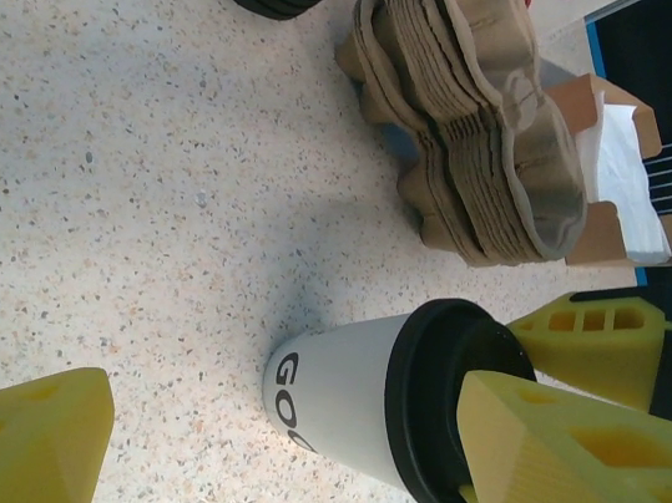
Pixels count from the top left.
Tell me the horizontal and vertical moves to align the end effector with the takeout coffee at (343, 401). Roughly is fine. Say it as you would aloud.
Answer: right three centimetres / down nine centimetres
How far forward of the tool tip is the takeout coffee at (343, 401), along the tool axis? Roughly is fine. Say it as you would aloud.
Answer: eight centimetres
